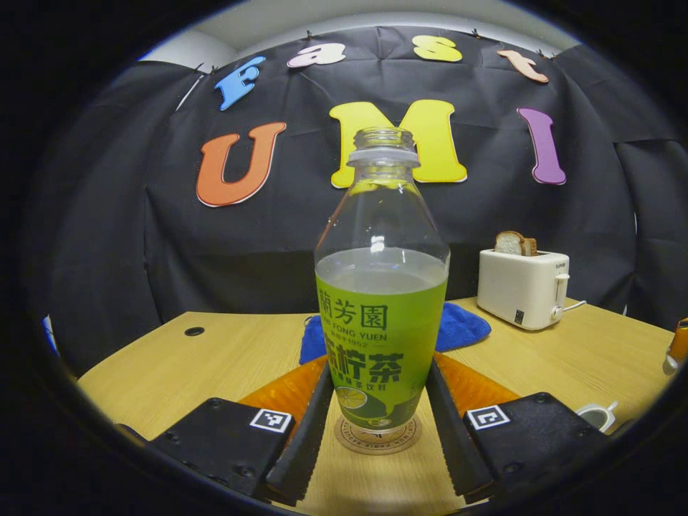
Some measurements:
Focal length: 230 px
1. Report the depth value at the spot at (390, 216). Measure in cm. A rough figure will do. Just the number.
9
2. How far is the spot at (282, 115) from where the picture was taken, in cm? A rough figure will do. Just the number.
54
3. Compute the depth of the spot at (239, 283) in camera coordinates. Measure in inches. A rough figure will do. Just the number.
22
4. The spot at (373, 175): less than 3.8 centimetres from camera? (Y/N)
N
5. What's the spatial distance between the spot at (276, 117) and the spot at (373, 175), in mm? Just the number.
660
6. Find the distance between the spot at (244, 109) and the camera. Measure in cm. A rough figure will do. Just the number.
56
